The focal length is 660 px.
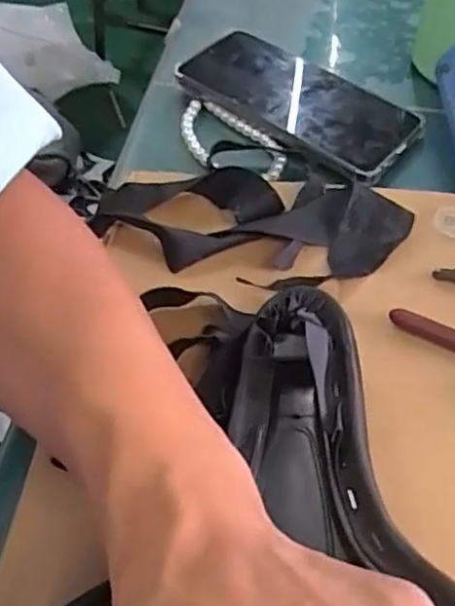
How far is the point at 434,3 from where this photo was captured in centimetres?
45.1

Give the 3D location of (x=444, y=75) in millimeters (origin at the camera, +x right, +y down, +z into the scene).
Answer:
(147, -154, 431)

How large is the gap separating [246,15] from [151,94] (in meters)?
0.134

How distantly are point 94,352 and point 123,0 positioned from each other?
2.351 m

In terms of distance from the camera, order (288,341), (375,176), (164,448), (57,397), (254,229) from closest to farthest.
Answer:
(164,448)
(57,397)
(288,341)
(254,229)
(375,176)

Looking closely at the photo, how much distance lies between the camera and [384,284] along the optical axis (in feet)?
1.137

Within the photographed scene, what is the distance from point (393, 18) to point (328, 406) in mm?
404

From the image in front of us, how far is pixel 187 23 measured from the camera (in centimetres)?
52.2

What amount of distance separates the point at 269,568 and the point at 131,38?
1823mm

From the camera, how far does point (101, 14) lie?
5.958 feet

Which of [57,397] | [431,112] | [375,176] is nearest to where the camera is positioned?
[57,397]

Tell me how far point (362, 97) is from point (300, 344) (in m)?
0.232

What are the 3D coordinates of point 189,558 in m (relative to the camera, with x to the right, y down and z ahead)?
(-0.010, 0.068, 0.180)

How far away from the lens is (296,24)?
0.525 m

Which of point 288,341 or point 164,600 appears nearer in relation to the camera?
point 164,600

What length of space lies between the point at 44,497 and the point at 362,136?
11.10 inches

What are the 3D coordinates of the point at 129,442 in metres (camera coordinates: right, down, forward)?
(-0.030, 0.043, 0.208)

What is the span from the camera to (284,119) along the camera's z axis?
0.431 m

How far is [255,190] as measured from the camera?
14.49 inches

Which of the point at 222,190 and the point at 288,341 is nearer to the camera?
the point at 288,341

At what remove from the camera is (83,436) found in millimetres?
218

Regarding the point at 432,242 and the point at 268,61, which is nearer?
the point at 432,242

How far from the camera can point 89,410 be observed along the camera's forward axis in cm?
21.5
